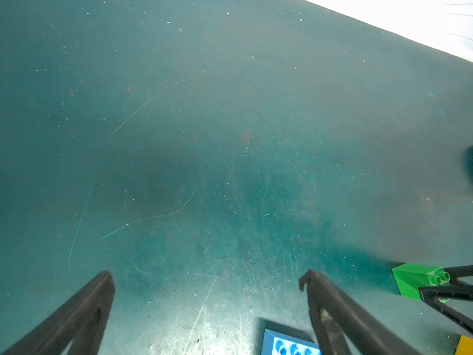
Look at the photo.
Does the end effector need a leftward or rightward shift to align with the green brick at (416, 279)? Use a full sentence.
With the gripper as reference, the green brick at (416, 279) sits to the right.
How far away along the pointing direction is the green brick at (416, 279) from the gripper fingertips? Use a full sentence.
In the gripper's forward direction, the gap from the tips to the green brick at (416, 279) measures 3.8 in.
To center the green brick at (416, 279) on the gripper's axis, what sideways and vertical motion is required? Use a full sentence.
In the gripper frame, pointing the fingers straight at the green brick at (416, 279) calls for a shift of 9.8 in right and 4.9 in down.
